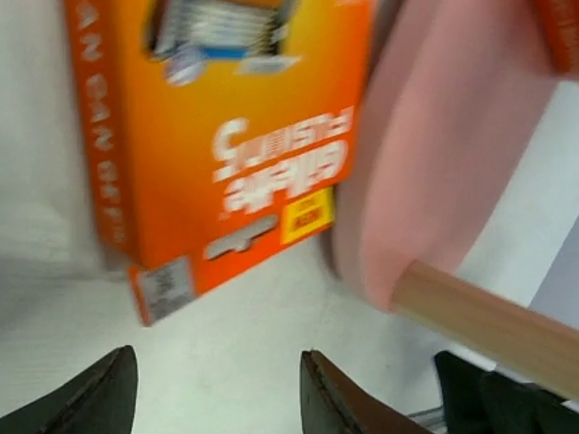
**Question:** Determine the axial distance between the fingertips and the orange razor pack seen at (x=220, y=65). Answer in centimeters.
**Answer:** approx. 5.7 cm

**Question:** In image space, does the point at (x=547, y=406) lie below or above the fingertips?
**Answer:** below

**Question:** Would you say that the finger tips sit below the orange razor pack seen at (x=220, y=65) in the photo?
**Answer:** yes

